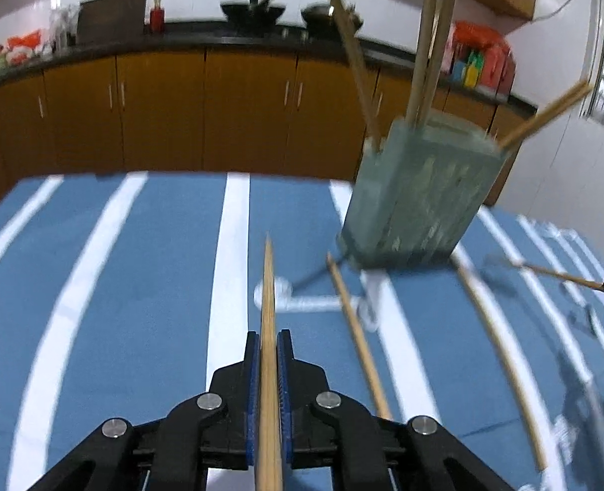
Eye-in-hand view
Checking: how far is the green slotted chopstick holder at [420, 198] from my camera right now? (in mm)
245 mm
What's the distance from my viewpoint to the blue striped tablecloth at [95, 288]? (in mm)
209 mm
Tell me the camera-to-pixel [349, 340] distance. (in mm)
223 mm
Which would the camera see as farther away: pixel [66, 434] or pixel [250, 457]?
pixel [66, 434]
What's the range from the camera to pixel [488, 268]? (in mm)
336 mm
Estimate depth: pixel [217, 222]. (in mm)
302 mm
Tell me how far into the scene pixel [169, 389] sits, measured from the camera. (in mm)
166 mm
